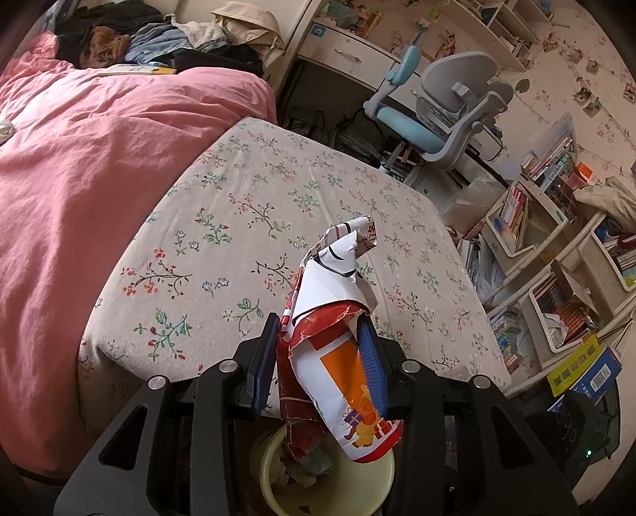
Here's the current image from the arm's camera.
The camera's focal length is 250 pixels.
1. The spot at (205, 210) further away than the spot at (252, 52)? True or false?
False
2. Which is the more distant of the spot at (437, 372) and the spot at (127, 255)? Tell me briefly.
Looks like the spot at (437, 372).
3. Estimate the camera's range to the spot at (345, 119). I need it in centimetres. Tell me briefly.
Estimated at 135.1cm.
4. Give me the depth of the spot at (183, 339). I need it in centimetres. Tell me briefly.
14.2cm, roughly.
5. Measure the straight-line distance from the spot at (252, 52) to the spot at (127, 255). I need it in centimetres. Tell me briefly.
93.1cm
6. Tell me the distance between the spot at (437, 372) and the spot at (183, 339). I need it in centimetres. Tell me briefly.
Just about 24.0cm.
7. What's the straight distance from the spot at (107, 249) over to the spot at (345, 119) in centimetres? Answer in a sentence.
The distance is about 152.0cm.
